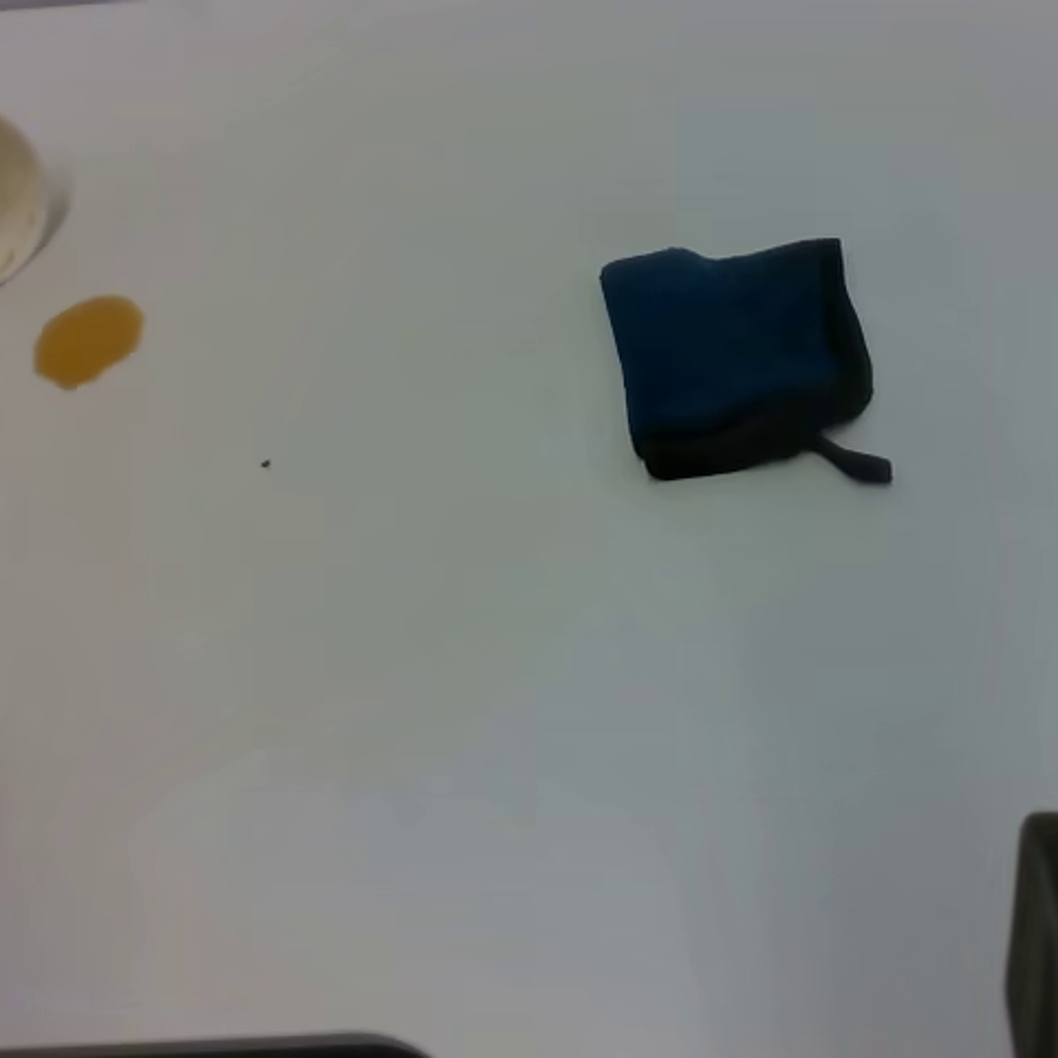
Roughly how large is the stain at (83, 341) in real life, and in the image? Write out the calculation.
Actual size: about 5.3 cm
Opposite edges: (37, 374), (135, 305)
Size in the image = sqrt((135 - 37)^2 + (374 - 305)^2) = 120 px
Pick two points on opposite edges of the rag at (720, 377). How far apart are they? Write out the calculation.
Actual size: about 10.6 cm
Opposite edges: (627, 396), (867, 349)
Size in the image = sqrt((867 - 627)^2 + (396 - 349)^2) = 245 px
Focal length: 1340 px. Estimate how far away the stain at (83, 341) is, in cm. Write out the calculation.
Depth = focal length * actual size / size in the image = 1340 * 5.3 / 120 = 59.2 cm
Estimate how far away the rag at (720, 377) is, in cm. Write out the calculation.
Depth = focal length * actual size / size in the image = 1340 * 10.6 / 245 = 58.0 cm
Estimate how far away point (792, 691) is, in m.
0.51
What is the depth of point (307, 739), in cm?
51.4
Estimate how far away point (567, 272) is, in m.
0.63
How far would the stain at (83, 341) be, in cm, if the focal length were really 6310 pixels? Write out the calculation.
Depth = focal length * actual size / size in the image = 6310 * 5.3 / 120 = 278.7 cm
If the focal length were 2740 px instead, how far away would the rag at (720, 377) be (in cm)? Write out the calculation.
Depth = focal length * actual size / size in the image = 2740 * 10.6 / 245 = 118.5 cm
